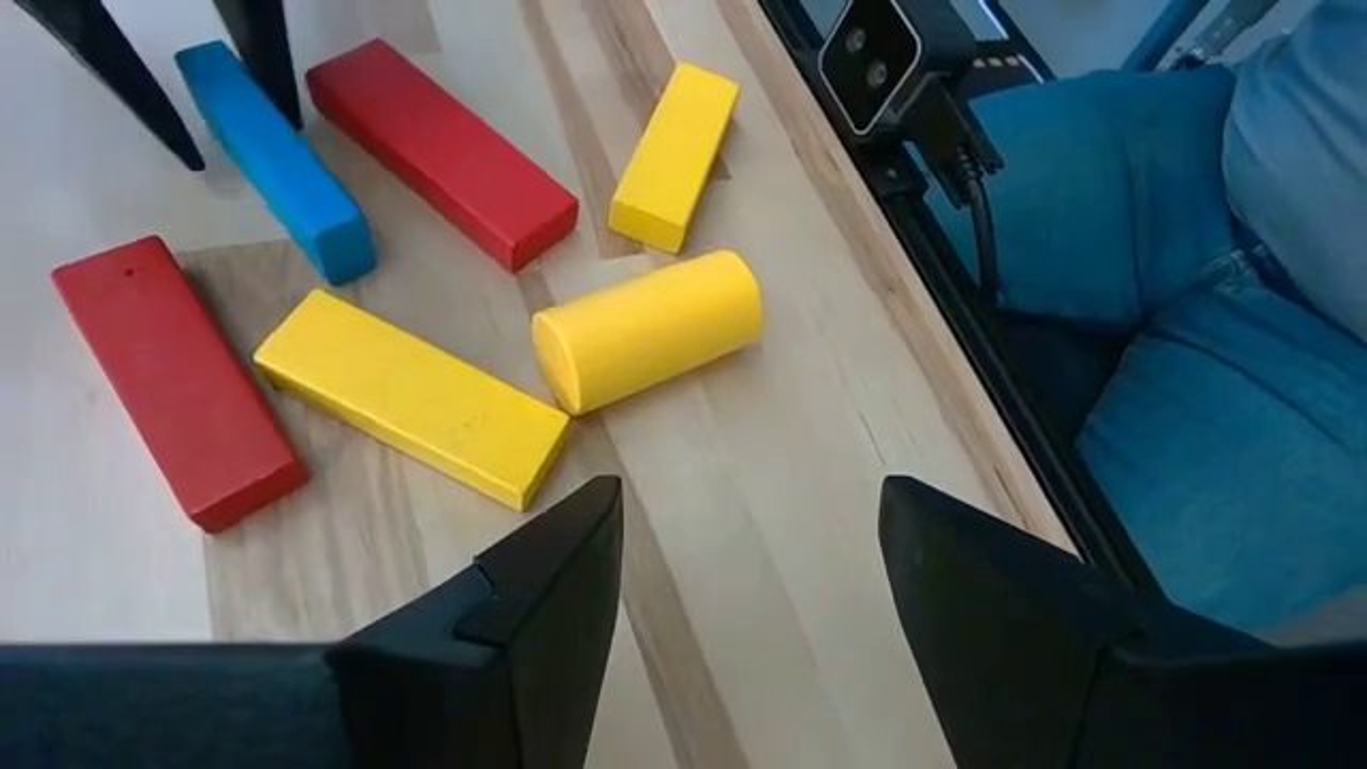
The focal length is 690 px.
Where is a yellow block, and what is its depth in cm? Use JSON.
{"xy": [357, 366], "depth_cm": 17.3}
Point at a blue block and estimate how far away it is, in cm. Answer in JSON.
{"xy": [315, 210], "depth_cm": 18.0}
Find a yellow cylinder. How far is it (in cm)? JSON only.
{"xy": [637, 332], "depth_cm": 18.3}
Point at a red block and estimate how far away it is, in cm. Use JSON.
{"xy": [225, 458], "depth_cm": 15.6}
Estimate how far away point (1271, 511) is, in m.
0.50
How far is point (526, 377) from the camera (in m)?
0.20
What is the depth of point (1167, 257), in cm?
59.6
